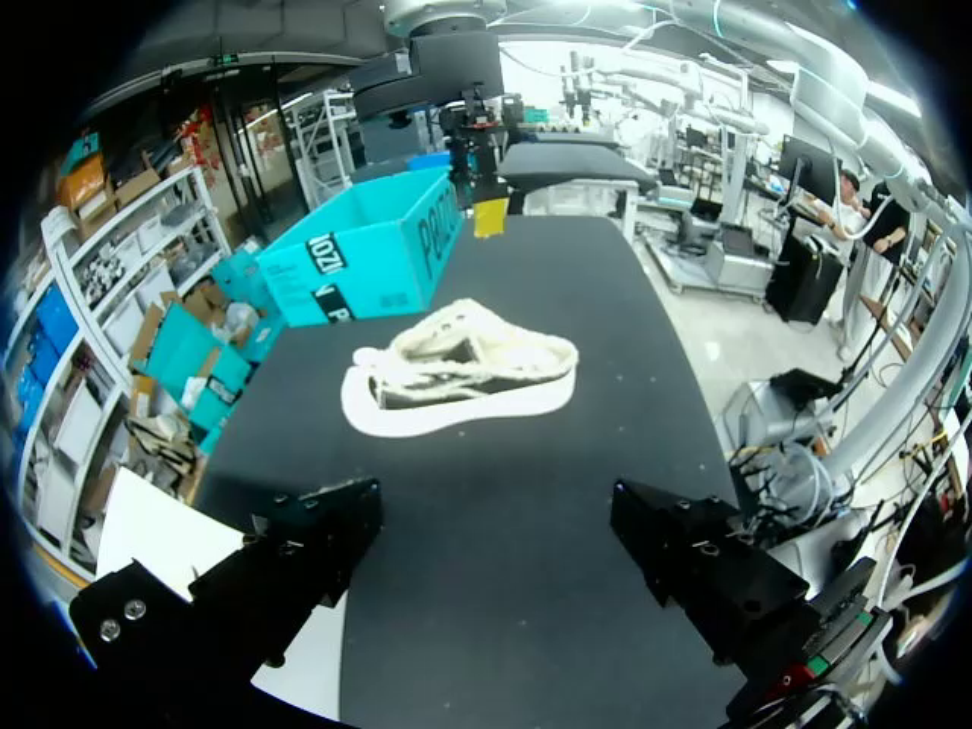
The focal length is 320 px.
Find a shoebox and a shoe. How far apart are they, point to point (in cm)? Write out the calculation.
Shoebox: pixel (366, 257), depth ≈ 41.2 cm
Shoe: pixel (463, 365), depth ≈ 27.9 cm
Offset in the image plane ≈ 22.3 cm
Depth offset = 41.2 - 27.9 = 13.3 cm
Distance = √(offset in the image plane² + depth offset²) = √(22.3² + 13.3²) = 26.0 cm
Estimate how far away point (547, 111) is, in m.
3.379
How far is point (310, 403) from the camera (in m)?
0.385
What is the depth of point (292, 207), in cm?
265.4
